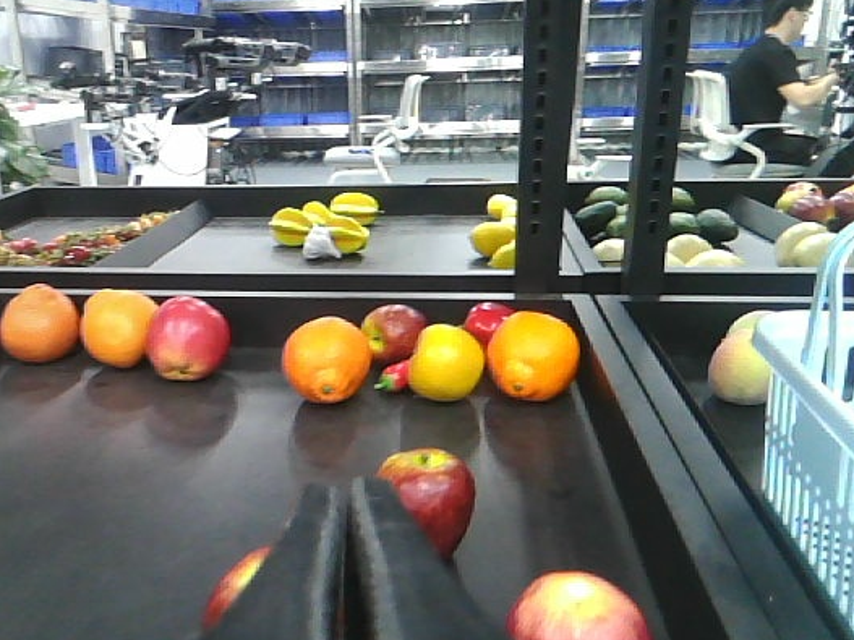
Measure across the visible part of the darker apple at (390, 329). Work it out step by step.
Real span ≈ 7.1 cm
Edge pixels: (374, 360), (403, 305)
Span in the image = √((403 − 374)² + (360 − 305)²) = 62 px
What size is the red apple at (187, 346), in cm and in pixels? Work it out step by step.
Real span ≈ 9.6 cm
Edge pixels: (187, 295), (187, 379)
Span in the image = 379 − 295 = 84 px
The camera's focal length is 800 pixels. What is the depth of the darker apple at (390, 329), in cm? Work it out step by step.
Distance = focal length × real span / span in the image = 800 × 7.1 / 62 = 91.6 cm
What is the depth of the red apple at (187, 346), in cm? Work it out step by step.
Distance = focal length × real span / span in the image = 800 × 9.6 / 84 = 91.4 cm
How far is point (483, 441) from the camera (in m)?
0.76
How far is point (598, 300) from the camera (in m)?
0.94
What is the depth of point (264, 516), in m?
0.65
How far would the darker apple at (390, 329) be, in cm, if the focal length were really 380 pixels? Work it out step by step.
Distance = focal length × real span / span in the image = 380 × 7.1 / 62 = 43.5 cm
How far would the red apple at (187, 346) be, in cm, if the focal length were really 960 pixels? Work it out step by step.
Distance = focal length × real span / span in the image = 960 × 9.6 / 84 = 109.7 cm
